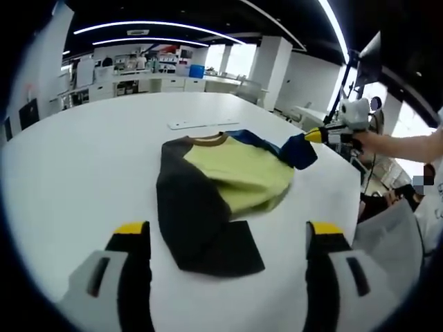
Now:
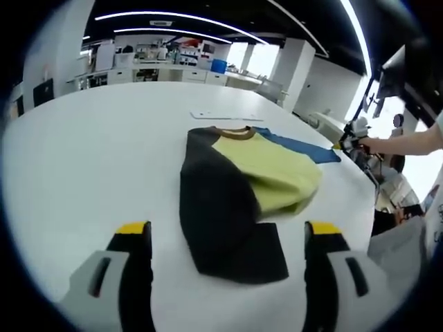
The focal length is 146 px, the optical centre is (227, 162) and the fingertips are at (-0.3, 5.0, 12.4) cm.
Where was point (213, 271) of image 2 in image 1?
[190, 267]
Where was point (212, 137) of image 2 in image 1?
[184, 147]
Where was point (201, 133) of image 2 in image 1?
[175, 144]
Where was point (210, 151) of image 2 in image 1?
[181, 161]
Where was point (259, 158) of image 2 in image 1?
[231, 162]
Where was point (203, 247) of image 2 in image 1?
[179, 246]
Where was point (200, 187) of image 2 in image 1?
[173, 195]
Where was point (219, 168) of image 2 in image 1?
[189, 177]
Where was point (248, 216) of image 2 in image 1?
[219, 216]
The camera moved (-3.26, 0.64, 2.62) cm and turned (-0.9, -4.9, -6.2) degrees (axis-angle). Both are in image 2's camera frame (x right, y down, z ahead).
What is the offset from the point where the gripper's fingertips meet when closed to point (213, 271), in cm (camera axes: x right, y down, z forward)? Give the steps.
In image 1: (190, 267)
Lens distortion: too large to triangulate
Depth ≈ 12.5 cm
Right of the camera ≈ -1.5 cm
Down from the camera ≈ 11.9 cm
From the fingertips = (right, down, depth) − fingertips = (-1.5, 11.9, 12.5) − (-0.3, 5.0, 12.4) = (-1.2, 6.9, 0.1) cm
Would closing now pinch that exact spot? no
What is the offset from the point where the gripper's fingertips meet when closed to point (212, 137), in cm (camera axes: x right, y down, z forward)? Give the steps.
In image 1: (184, 147)
Lens distortion: too large to triangulate
Depth ≈ 33.9 cm
Right of the camera = (x − centre x) × depth ÷ focal length = (212 − 227) × 33.9 ÷ 146 = -3.5 cm
Down from the camera = (y − centre y) × depth ÷ focal length = (137 − 162) × 33.9 ÷ 146 = -5.8 cm
From the fingertips = (right, down, depth) − fingertips = (-3.5, -5.8, 33.9) − (-0.3, 5.0, 12.4) = (-3.2, -10.8, 21.5) cm
Would closing now pinch that exact spot? no
